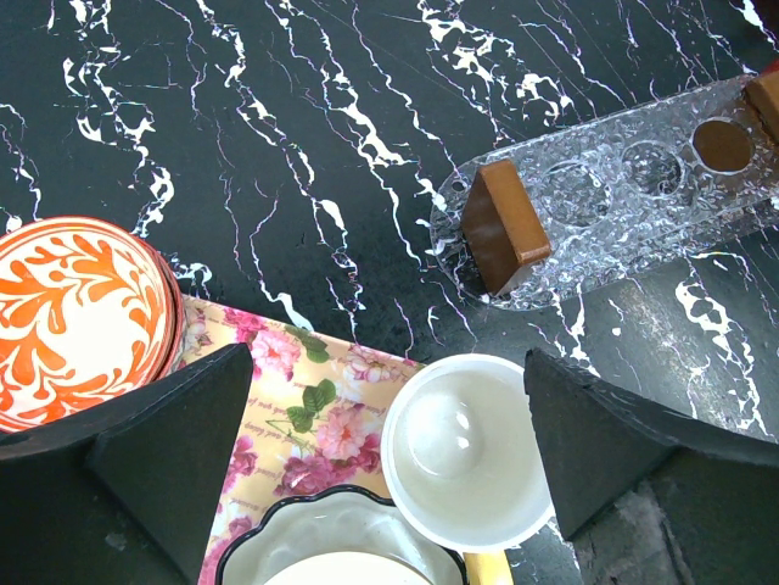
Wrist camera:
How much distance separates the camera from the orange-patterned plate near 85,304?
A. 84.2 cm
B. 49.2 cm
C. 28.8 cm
C
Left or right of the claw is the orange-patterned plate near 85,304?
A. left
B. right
A
